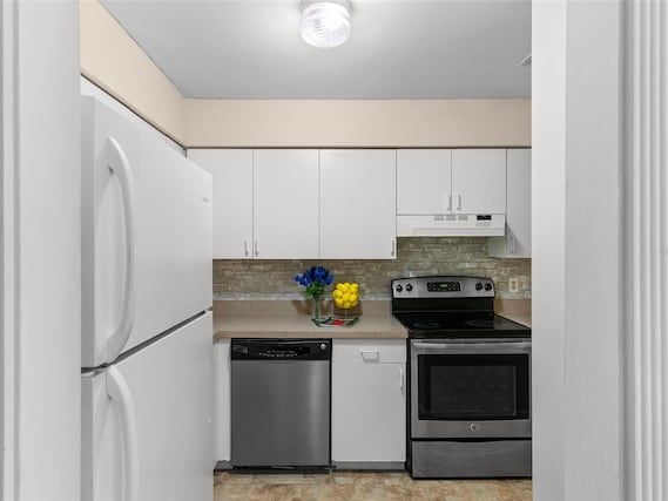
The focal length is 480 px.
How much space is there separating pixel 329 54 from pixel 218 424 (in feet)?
7.04

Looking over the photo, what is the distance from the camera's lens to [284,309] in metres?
3.40

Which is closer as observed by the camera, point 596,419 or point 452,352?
point 596,419

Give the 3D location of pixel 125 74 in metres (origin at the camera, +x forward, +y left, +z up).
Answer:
(2.08, 0.92, 0.78)

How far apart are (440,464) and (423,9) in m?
2.38

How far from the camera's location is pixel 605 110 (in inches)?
22.6

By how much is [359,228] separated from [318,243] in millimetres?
285

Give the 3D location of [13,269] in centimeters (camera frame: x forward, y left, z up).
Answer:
(57, 39, -2)

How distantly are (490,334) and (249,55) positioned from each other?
79.1 inches

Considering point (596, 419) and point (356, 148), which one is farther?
point (356, 148)

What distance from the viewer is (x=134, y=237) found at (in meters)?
0.94

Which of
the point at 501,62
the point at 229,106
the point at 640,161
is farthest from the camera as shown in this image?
the point at 229,106

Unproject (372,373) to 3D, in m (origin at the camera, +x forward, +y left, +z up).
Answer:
(2.83, -0.23, -0.73)

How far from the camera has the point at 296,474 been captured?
2817 mm

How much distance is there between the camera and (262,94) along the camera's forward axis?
296 cm

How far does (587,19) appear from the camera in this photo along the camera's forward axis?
587mm

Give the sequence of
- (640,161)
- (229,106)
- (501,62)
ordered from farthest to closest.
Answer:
(229,106), (501,62), (640,161)

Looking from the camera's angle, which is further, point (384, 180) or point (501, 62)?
point (384, 180)

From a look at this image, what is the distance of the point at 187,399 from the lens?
1.41 m

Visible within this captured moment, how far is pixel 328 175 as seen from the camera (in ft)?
10.1

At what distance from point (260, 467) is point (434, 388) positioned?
1132 millimetres

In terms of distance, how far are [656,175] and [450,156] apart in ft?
8.68

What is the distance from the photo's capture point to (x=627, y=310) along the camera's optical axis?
0.57 metres
